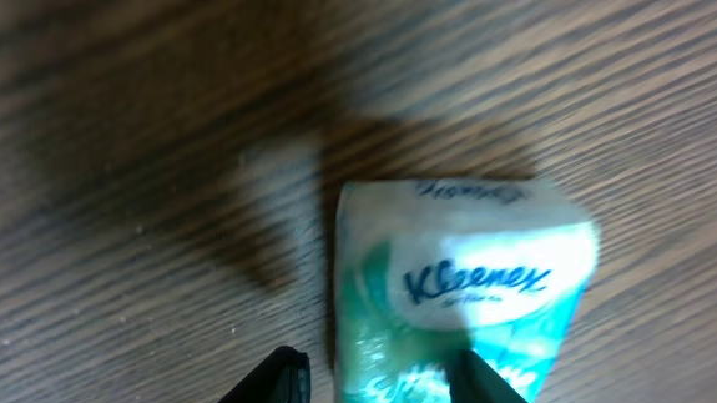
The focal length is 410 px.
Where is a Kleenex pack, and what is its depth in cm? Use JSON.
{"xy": [468, 251], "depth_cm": 7.7}
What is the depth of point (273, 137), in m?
0.084
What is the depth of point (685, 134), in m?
0.103
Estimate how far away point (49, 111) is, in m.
0.073
